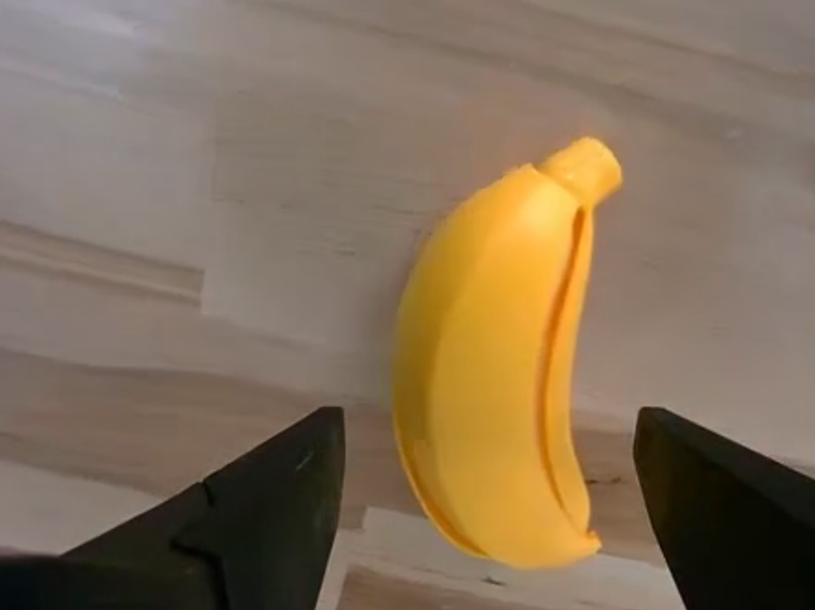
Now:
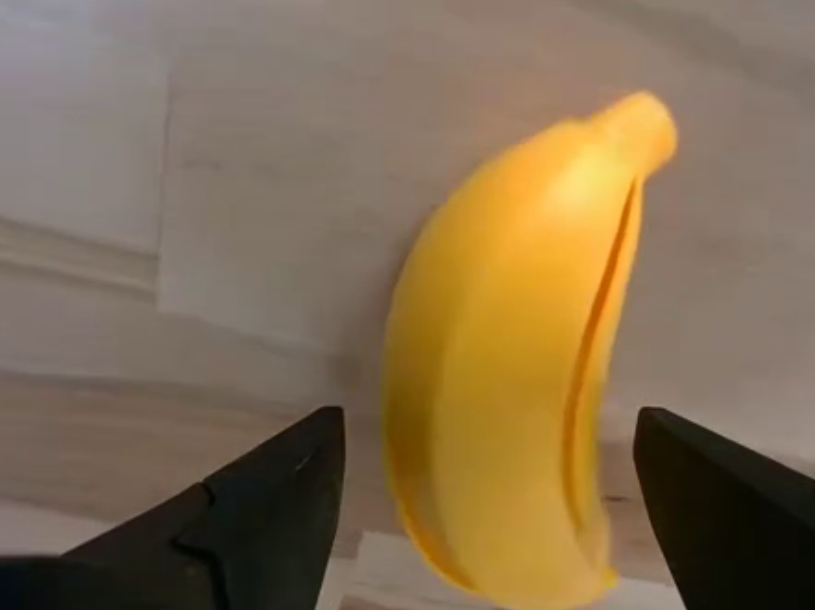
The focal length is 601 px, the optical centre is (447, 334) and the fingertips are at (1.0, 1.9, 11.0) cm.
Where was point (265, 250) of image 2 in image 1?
[290, 266]
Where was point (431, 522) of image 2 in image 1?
[436, 489]
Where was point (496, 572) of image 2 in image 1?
[491, 536]
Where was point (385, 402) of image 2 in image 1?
[393, 392]
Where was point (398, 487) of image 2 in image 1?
[406, 458]
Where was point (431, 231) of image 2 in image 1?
[427, 253]
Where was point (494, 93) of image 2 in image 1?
[470, 141]
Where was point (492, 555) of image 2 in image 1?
[489, 522]
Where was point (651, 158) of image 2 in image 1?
[599, 190]
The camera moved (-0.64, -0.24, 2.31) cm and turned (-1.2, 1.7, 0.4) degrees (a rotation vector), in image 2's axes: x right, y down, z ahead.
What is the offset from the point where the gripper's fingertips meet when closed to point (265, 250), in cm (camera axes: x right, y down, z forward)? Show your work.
Match in image 1: (290, 266)
Lens distortion: small
Without the rotation = (290, 266) rotated by (1.2, -1.7, -0.4) degrees = (270, 254)
Parallax in x = 270 - 265 = 5 px, too small to triangulate
Depth by eye ~ 10.3 cm
Right of the camera = (x - centre x) * depth / focal length = (265 - 447) * 10.3 / 601 = -3.1 cm
Down from the camera = (y - centre y) * depth / focal length = (250 - 334) * 10.3 / 601 = -1.4 cm
Offset = (right, down, depth) - fingertips = (-3.1, -1.4, 10.3) - (1.0, 1.9, 11.0) = (-4.1, -3.3, -0.7) cm
Between the fingers? no
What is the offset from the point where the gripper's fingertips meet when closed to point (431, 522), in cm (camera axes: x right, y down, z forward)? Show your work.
Match in image 1: (436, 489)
Lens distortion: small
Without the rotation = (436, 489) rotated by (1.2, -1.7, -0.4) degrees = (419, 476)
Parallax in y = 476 - 522 = -46 px
Pixels from centre = 476 - 334 = 142 px
Depth = (focal length * move down - pixels from centre * move ahead) / parallax = (601 * (-0.24) - 142 * 2.31) / (-46) = (-144.24 - 328.02) / (-46) = -472.26 / (-46) = 10.3 cm
Right of the camera = (x - centre x) * depth / focal length = (431 - 447) * 10.3 / 601 = -0.3 cm
Down from the camera = (y - centre y) * depth / focal length = (522 - 334) * 10.3 / 601 = 3.2 cm
Offset = (right, down, depth) - fingertips = (-0.3, 3.2, 10.3) - (1.0, 1.9, 11.0) = (-1.3, 1.3, -0.7) cm
Between the fingers? maybe
